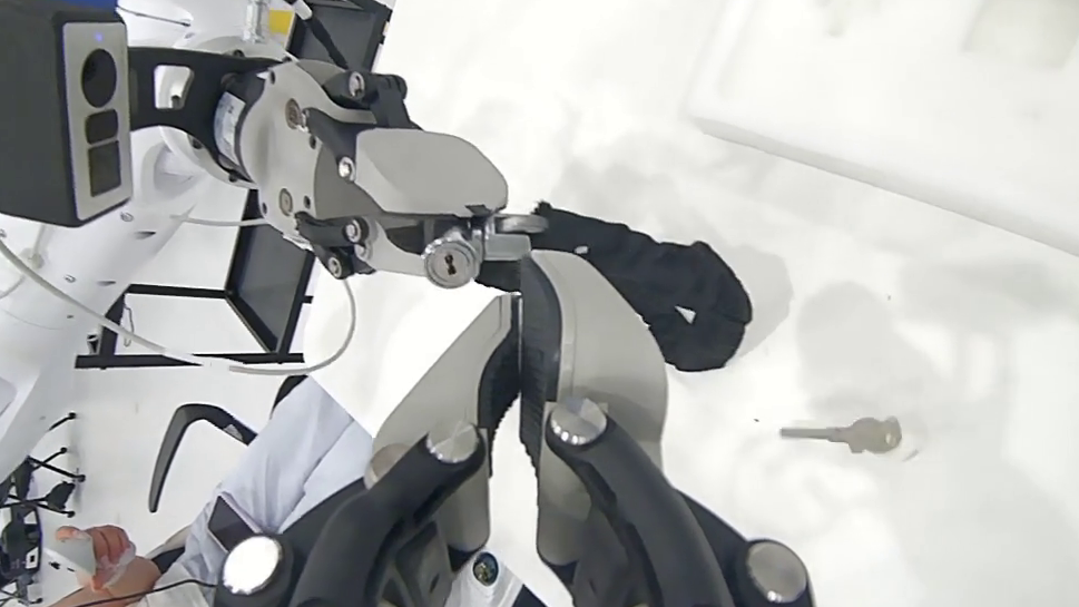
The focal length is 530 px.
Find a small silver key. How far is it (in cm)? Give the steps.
Location: (845, 433)
Endpoints: (780, 435), (902, 435)
Span in pixels = 902 - 780 = 122 px
True span: about 7.0 cm
Depth = focal length * true span / span in pixels = 530 * 7.0 / 122 = 30.4 cm
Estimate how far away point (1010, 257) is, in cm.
27.6
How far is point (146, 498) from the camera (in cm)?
288.0
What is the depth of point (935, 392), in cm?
29.4
